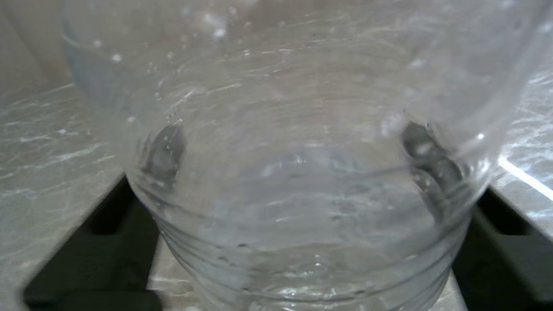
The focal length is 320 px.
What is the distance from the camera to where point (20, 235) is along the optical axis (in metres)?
0.224

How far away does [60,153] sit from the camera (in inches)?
12.05

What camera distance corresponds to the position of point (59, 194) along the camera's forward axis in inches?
10.09

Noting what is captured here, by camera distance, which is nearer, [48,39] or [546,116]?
[546,116]

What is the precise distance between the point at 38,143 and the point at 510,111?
1.439 feet

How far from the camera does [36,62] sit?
387mm

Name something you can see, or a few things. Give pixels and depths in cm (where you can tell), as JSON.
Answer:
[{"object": "bottle", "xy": [297, 167]}, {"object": "counter", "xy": [24, 158], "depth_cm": 30.7}]

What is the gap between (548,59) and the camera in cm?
31.8

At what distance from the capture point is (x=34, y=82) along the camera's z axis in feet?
1.303

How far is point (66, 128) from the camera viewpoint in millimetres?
344

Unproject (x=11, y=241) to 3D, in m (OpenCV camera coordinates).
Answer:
(-0.188, 0.061, 0.221)

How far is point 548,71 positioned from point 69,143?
1.533ft

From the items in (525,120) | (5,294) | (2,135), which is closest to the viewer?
(5,294)

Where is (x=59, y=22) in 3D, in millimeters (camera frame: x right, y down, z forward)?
(-259, -159, 370)

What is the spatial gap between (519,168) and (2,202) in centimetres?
39.0

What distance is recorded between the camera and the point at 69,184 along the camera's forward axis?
26.4 cm

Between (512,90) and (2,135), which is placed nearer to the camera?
(512,90)

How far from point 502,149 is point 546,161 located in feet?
0.086
